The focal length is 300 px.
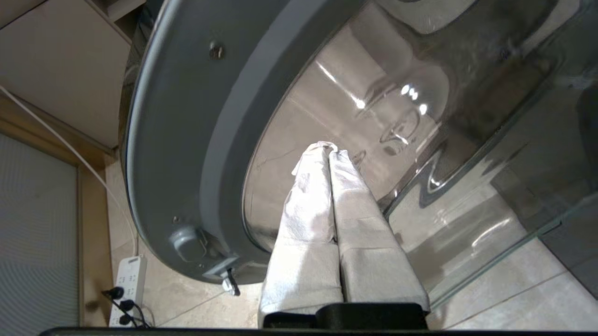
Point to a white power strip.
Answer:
[126, 289]

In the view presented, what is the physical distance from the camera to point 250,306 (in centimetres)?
104.0

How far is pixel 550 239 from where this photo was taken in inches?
27.57

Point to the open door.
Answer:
(187,140)
